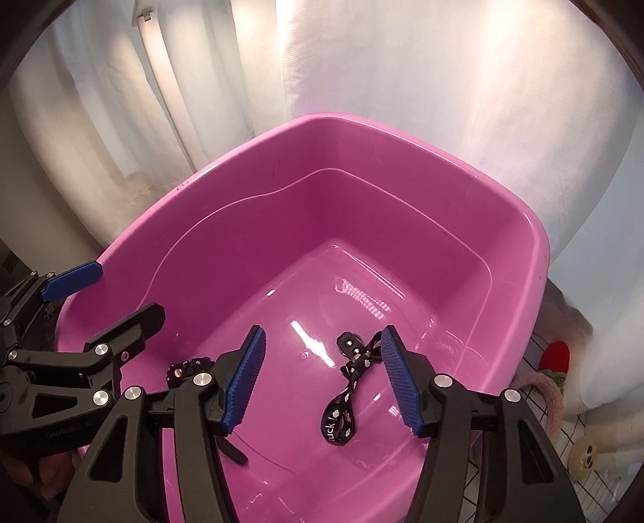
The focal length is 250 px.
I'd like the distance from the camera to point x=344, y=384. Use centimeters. Around 25.6 centimeters.
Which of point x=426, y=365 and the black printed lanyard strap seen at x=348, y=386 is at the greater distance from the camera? The black printed lanyard strap seen at x=348, y=386 is the more distant one.
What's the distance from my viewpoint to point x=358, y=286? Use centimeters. 31.5 centimeters from the camera.
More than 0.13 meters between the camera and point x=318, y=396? Yes
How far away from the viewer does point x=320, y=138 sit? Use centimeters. Roughly 22.5 centimeters from the viewpoint.
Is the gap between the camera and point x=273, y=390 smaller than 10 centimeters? No
